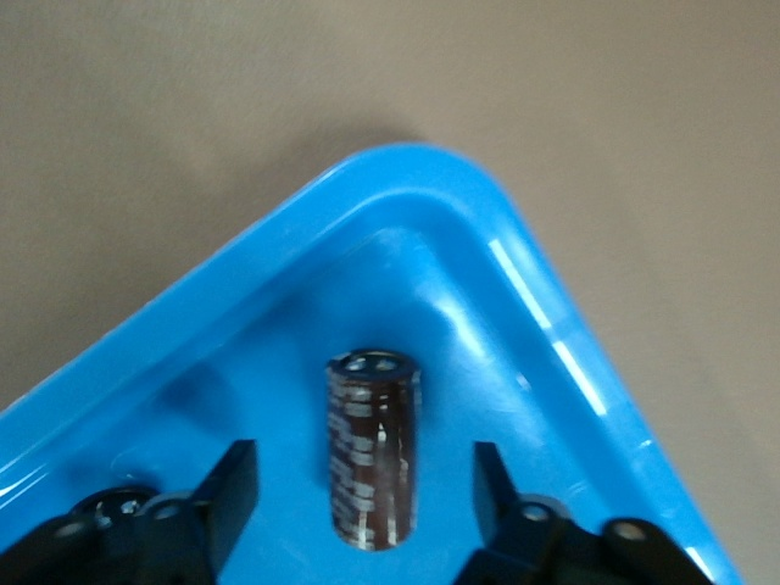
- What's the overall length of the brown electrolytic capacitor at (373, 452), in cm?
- 7 centimeters
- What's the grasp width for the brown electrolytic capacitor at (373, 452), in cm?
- 3 centimeters
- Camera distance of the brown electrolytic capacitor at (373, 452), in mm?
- 146 millimeters
